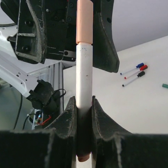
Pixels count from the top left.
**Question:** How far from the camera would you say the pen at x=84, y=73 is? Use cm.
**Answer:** 10.8

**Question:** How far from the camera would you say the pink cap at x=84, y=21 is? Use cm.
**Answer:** 10.5

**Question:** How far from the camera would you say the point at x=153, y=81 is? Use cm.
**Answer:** 55.6

